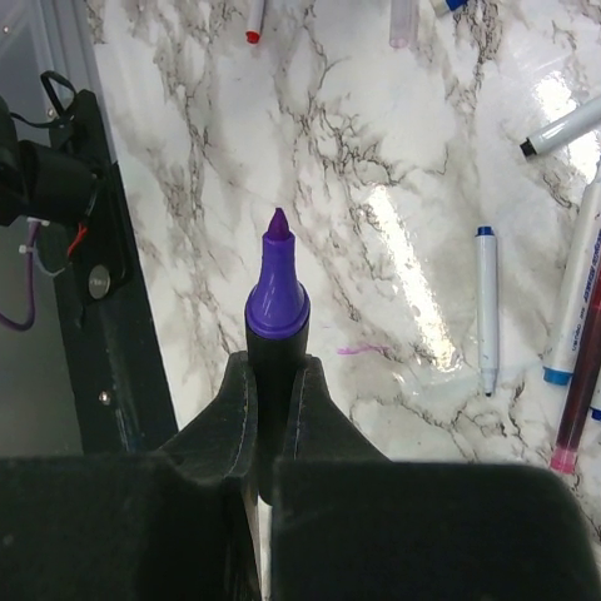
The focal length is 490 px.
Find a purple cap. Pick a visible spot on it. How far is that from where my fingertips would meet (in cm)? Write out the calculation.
Where the fingertips would meet: at (282, 368), depth ≈ 14.9 cm
Purple cap: at (278, 303), depth ≈ 11.8 cm
Ahead = object depth - fingertip depth = 11.8 - 14.9 = -3.1 cm
Right of the fingertips ≈ 0.0 cm
Down from the fingertips ≈ -2.0 cm
Total distance = √(ahead² + right² + down²) = √((-3.1)² + 0.0² + (-2.0)²) = 3.7 cm
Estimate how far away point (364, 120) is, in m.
0.298
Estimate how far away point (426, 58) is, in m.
0.277
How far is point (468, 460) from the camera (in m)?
0.034
